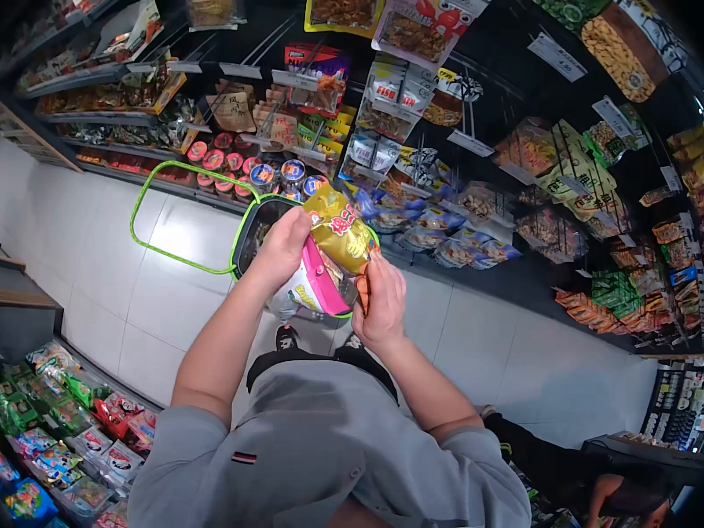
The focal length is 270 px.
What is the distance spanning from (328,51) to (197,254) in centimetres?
113.6

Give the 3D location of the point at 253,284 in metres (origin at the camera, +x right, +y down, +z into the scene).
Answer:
(-0.130, 0.027, 0.339)

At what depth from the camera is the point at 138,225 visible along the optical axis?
3.897 feet

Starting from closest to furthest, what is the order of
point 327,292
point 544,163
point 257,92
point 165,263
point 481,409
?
point 327,292 < point 544,163 < point 257,92 < point 165,263 < point 481,409

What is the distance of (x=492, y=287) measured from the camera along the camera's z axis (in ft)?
4.919

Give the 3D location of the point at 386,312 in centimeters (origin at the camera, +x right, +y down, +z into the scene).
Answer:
(4.9, 6.8, 37.0)

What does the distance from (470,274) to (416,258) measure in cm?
36.4

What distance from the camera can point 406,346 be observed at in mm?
409

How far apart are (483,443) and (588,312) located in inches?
67.40

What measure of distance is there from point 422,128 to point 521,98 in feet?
1.228

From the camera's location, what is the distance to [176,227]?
1233 mm

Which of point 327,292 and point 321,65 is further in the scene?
point 321,65

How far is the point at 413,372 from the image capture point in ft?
1.226

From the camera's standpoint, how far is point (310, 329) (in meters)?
1.277

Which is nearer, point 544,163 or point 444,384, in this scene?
point 444,384

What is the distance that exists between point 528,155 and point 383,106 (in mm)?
488

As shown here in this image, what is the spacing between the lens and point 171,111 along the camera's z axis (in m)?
0.789

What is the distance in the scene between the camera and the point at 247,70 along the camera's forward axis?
0.441m

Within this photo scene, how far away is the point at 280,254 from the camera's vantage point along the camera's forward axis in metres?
0.344

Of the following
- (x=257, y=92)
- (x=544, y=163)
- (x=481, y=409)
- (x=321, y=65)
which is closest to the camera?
(x=321, y=65)

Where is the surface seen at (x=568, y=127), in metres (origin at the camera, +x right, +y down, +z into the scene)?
(0.724, -0.452, 0.593)

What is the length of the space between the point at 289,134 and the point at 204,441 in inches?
37.00
